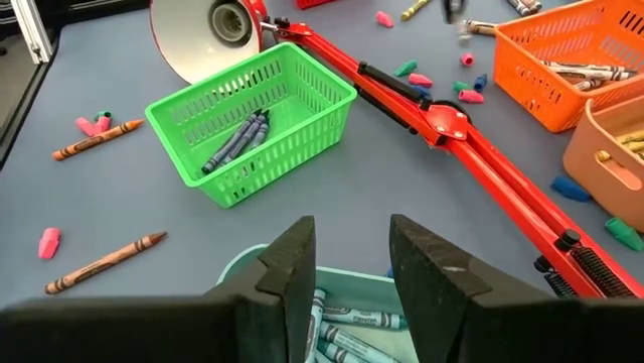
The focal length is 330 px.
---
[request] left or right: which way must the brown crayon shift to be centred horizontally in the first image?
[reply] right
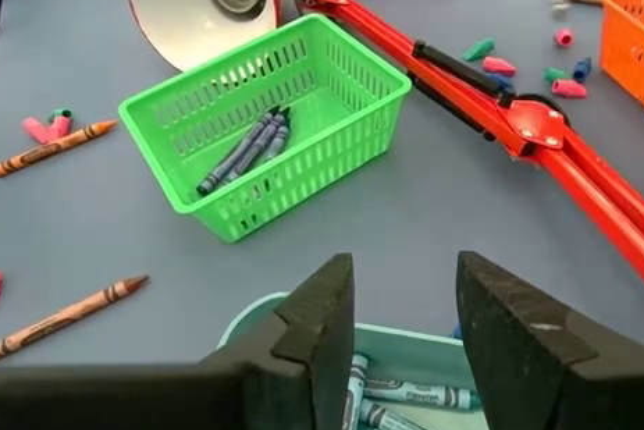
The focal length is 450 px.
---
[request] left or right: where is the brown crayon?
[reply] left
